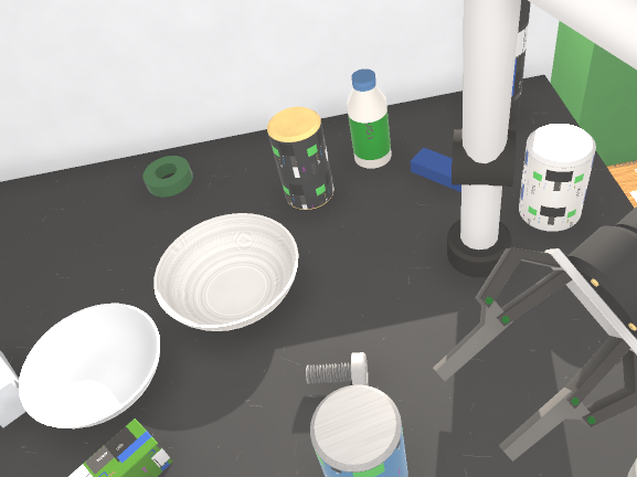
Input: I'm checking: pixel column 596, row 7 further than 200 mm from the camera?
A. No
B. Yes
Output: B.
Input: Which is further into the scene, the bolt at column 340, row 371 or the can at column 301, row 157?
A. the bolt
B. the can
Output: B.
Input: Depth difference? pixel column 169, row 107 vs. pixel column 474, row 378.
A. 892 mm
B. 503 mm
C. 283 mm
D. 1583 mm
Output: C.
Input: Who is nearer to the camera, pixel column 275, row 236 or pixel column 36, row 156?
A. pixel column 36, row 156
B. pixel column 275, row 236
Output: B.
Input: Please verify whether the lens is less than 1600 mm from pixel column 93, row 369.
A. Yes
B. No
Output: A.
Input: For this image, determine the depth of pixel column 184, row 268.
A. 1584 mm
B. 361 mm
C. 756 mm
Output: C.
